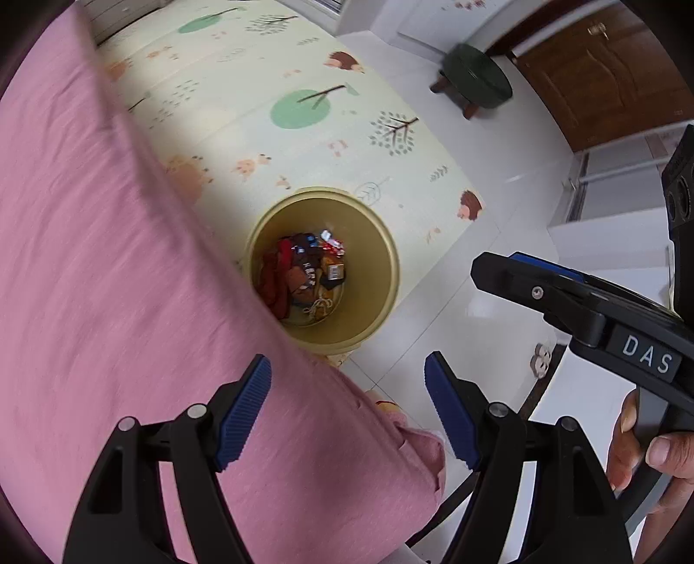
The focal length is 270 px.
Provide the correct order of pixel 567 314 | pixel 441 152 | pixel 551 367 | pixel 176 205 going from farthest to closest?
1. pixel 551 367
2. pixel 441 152
3. pixel 176 205
4. pixel 567 314

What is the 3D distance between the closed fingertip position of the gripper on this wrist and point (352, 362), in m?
0.63

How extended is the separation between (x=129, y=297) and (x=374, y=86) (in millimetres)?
1004

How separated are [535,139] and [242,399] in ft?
5.90

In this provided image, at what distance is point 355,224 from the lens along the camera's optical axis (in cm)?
52.0

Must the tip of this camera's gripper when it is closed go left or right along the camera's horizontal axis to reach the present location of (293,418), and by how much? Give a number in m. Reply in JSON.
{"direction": "left", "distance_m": 0.041}

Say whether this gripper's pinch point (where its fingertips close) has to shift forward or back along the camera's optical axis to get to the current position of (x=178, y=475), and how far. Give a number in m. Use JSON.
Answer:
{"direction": "back", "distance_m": 0.086}

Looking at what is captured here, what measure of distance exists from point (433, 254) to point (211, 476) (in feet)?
2.76

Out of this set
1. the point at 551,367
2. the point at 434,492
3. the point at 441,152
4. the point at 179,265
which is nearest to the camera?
the point at 179,265

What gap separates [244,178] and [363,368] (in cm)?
62.4

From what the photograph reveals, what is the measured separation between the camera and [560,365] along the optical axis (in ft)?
3.30

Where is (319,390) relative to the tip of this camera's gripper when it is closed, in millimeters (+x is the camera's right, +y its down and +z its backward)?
(-24, 50, -83)

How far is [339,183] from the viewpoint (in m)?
0.72

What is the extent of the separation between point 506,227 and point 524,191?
292 millimetres

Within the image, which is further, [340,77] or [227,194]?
[340,77]

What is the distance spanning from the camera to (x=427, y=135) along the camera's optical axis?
824 mm

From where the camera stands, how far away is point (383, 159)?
76.2 cm

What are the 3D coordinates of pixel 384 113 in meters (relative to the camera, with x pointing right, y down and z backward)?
(0.125, -0.607, -0.769)

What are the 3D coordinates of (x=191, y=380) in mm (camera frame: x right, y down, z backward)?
(-110, 64, -156)

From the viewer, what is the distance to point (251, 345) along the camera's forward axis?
18.2 cm

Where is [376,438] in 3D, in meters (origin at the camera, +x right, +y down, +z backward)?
(0.029, 0.150, -0.239)

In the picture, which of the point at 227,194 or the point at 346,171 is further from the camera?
the point at 346,171

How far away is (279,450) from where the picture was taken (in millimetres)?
170

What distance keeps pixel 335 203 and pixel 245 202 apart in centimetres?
30.2

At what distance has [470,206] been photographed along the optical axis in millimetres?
876

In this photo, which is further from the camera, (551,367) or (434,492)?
(551,367)

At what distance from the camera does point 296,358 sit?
0.732 ft
